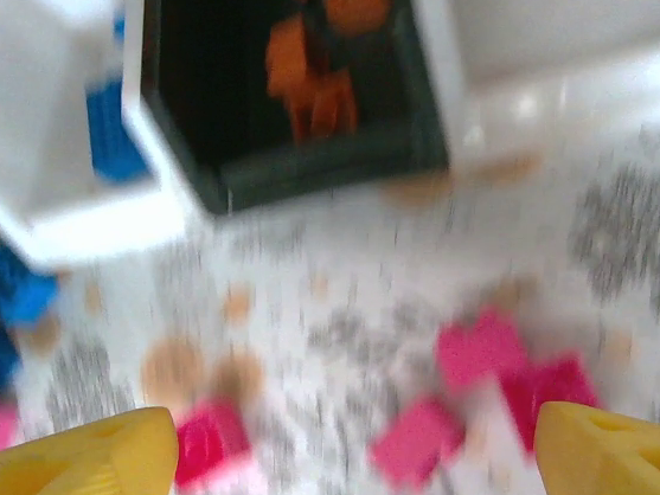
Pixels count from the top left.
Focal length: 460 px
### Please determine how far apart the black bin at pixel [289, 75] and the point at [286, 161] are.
5 cm.

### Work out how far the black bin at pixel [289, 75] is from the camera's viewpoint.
23 cm.

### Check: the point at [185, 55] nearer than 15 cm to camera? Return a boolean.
False

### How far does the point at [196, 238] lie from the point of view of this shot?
27 cm.

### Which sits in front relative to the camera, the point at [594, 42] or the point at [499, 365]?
The point at [499, 365].

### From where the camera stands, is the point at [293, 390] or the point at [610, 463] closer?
The point at [610, 463].

